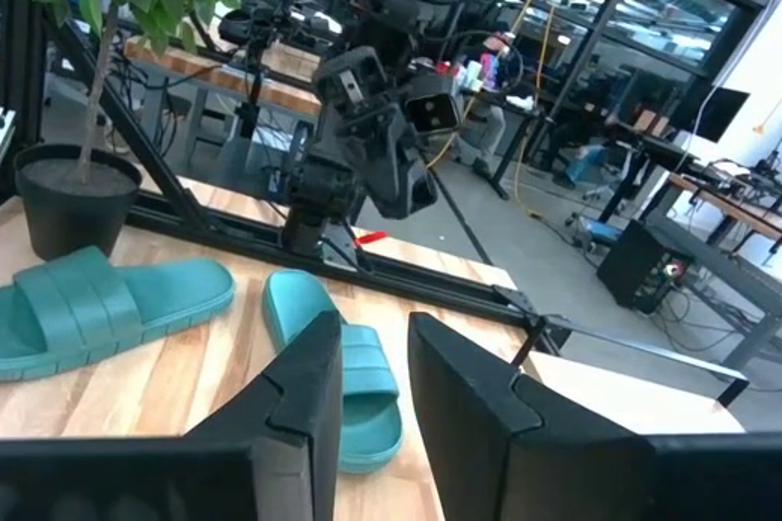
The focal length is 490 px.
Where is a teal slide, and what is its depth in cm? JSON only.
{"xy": [82, 309], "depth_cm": 40.8}
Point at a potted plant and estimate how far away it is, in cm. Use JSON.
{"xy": [79, 184], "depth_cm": 50.1}
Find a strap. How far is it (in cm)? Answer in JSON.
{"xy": [366, 372], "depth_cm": 46.1}
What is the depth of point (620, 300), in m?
3.443
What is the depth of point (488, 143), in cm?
487.6
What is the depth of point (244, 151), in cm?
296.4
